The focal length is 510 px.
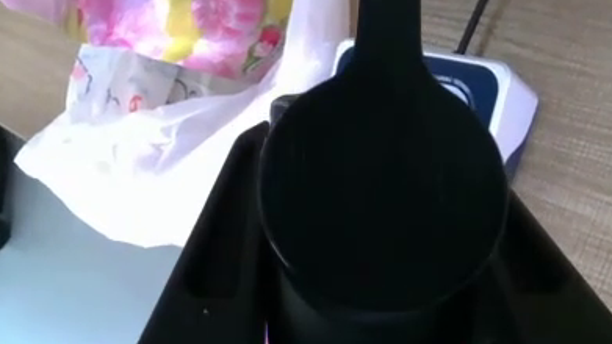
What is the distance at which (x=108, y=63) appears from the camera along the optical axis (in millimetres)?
409

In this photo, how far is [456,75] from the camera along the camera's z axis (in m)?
0.27

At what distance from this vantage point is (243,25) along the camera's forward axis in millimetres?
327

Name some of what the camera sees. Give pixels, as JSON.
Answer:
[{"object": "bag", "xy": [182, 155]}]

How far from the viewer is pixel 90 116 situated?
402mm

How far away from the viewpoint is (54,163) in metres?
0.36
